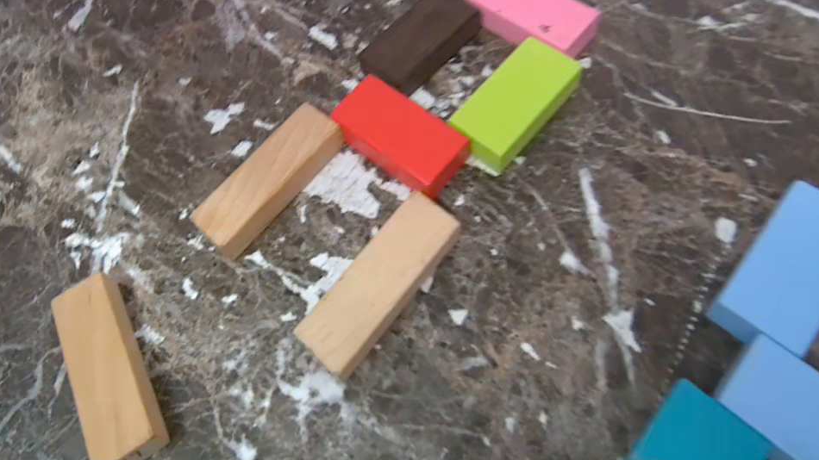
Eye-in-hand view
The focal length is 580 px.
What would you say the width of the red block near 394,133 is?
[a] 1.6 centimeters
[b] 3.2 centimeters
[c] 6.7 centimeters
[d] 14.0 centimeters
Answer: [b]
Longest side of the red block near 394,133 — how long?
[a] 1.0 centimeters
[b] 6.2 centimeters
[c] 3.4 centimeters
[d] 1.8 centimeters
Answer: [b]
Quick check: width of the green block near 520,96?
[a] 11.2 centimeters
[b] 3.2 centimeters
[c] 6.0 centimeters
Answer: [b]
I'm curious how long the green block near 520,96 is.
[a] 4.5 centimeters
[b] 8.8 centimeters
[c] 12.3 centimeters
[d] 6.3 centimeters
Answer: [d]
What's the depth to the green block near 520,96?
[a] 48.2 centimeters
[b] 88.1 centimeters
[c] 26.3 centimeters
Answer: [c]
